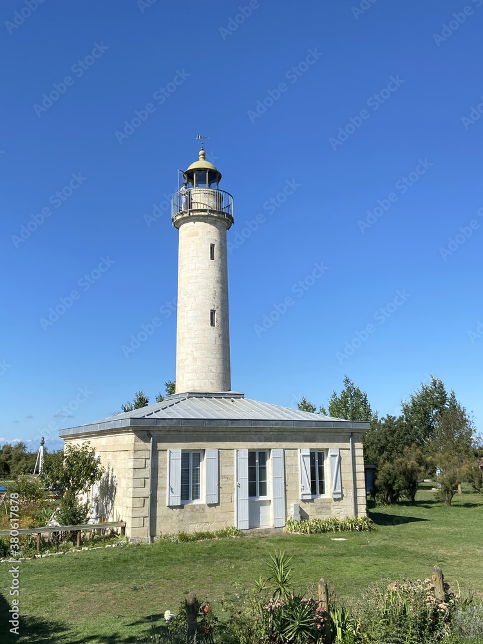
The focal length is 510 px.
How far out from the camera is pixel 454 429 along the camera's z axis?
44.0 meters

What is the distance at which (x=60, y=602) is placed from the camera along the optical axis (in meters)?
8.12

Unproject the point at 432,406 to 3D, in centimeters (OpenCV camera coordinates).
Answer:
(2011, 885, 5341)

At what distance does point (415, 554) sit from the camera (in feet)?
39.5

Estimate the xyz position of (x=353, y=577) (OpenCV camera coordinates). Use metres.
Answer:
(2.07, 4.74, 9.41)

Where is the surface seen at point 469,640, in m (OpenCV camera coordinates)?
(2.72, 3.79, 6.03)

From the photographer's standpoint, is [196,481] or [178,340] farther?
[178,340]

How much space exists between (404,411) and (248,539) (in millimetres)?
42615

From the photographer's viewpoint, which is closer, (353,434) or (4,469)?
(353,434)

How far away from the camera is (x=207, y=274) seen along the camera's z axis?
20.0 meters

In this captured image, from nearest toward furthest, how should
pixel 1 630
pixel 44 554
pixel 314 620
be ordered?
pixel 314 620 < pixel 1 630 < pixel 44 554

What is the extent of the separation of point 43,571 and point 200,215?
14.0 m

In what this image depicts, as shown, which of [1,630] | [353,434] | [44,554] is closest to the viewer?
[1,630]

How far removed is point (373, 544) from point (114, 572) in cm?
691

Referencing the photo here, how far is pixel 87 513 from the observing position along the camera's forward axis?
14.6 meters

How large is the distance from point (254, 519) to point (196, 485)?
209 centimetres

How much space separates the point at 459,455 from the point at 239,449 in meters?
25.3

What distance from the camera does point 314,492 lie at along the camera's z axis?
52.3 feet

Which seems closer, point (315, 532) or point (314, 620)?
point (314, 620)

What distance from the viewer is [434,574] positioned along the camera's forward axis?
6.34m

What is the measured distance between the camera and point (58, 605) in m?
7.95

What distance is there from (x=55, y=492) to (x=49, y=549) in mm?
2893

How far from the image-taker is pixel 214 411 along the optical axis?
15781mm
